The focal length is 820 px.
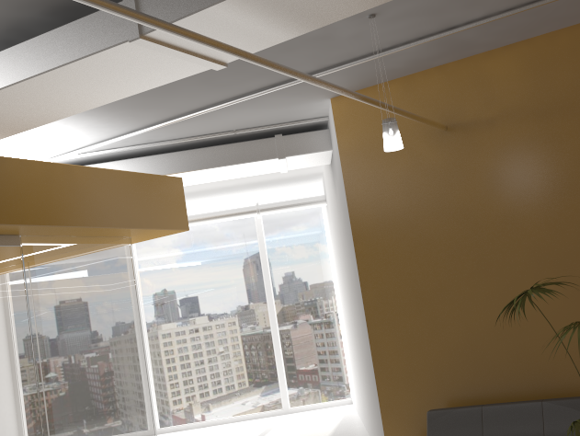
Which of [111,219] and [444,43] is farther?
[111,219]

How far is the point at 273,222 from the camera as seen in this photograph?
702 inches

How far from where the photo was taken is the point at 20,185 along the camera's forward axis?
8333 mm

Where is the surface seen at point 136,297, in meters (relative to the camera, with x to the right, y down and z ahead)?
(-1.91, 0.99, 10.20)

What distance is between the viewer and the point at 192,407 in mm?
17382

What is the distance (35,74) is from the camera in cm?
617

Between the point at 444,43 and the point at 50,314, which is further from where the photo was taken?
the point at 50,314

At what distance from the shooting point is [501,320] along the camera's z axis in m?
8.69

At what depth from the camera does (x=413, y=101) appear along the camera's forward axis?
30.5 ft

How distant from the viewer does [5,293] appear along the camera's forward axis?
8540mm

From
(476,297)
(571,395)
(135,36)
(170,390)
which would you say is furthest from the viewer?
(170,390)

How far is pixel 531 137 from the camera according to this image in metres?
8.59

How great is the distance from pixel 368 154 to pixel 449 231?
53.5 inches

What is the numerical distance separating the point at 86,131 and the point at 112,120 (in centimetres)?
48

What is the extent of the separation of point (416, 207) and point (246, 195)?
7222 mm

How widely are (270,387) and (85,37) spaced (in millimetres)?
12527

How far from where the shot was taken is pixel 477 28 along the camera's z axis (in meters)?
8.09

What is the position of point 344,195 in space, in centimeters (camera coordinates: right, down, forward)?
(67, -28, 999)

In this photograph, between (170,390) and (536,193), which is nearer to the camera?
(536,193)

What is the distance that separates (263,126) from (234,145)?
532 mm

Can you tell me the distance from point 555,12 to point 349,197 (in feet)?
10.2

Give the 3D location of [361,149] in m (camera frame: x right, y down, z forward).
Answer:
(0.85, -0.81, 9.62)

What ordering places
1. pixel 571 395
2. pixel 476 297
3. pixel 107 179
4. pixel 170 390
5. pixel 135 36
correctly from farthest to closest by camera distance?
pixel 170 390
pixel 107 179
pixel 476 297
pixel 571 395
pixel 135 36
